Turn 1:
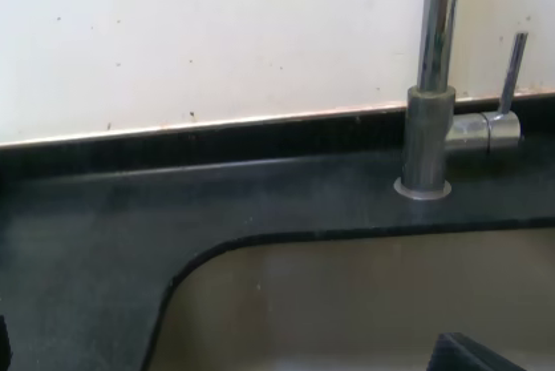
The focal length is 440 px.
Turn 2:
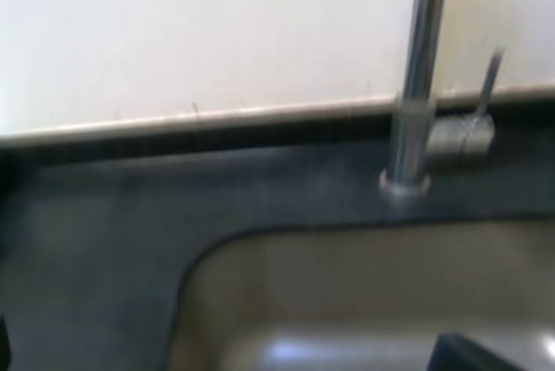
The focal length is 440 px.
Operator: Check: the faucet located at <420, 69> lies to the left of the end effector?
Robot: No.
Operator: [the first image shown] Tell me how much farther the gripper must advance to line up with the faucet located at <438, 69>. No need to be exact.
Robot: About 30 centimetres.
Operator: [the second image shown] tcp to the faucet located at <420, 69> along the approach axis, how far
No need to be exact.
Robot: About 33 centimetres.
